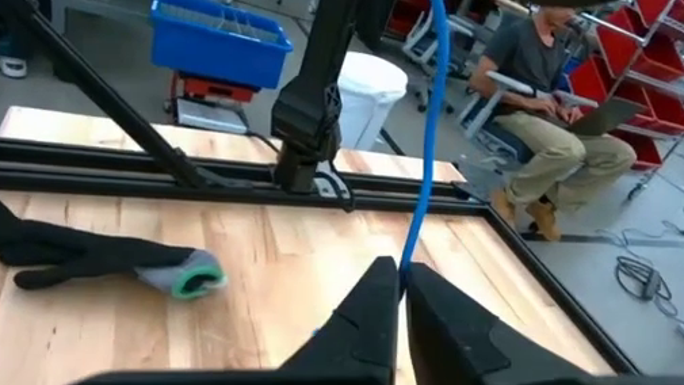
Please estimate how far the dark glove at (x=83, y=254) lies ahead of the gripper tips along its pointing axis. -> 26.5 cm more.
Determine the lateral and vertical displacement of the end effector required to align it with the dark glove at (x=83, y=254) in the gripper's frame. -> Shift 26.9 cm left and 13.1 cm down.
